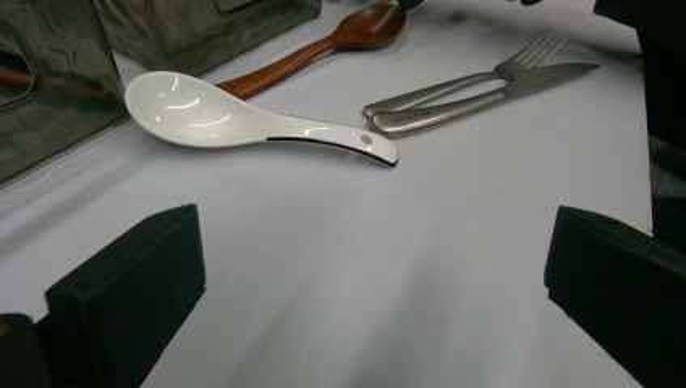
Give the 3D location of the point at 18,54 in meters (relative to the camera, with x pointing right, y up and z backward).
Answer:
(-0.121, 0.052, -0.130)

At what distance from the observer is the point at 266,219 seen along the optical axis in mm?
158

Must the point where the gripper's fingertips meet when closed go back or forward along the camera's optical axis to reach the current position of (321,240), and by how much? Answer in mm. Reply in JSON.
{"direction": "forward", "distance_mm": 42}

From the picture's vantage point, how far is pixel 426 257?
0.158 meters

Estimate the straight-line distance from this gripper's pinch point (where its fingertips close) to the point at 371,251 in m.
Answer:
0.046

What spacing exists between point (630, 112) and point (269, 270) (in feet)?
0.963

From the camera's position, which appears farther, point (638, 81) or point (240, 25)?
point (638, 81)

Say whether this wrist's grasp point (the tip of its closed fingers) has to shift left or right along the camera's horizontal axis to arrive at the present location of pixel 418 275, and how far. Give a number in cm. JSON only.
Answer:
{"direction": "right", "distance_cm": 2.3}

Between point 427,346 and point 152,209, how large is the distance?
127mm

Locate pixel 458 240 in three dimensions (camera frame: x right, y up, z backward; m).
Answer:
(0.055, -0.022, -0.167)

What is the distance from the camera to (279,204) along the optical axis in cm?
16.4

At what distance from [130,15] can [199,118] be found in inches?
2.81

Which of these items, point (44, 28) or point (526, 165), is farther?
point (526, 165)

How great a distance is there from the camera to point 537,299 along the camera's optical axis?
0.153 m

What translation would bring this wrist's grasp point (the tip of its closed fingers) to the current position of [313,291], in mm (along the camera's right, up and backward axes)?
(-22, -31, -26)

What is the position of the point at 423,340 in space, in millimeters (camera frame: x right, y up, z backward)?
(31, -56, -134)

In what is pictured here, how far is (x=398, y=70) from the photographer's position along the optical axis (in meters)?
0.255

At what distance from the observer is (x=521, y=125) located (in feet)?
0.770

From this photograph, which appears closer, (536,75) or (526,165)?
(526,165)

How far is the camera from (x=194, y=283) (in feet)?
0.253

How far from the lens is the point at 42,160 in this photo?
15.7cm

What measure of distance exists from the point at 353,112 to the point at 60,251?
15.9cm

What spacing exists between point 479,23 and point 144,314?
366 millimetres

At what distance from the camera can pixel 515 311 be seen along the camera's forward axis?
0.148 metres

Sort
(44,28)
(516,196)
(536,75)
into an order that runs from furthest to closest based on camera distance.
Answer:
1. (536,75)
2. (516,196)
3. (44,28)

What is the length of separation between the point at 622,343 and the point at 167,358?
12.7 centimetres

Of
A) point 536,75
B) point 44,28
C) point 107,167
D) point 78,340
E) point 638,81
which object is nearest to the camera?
point 78,340
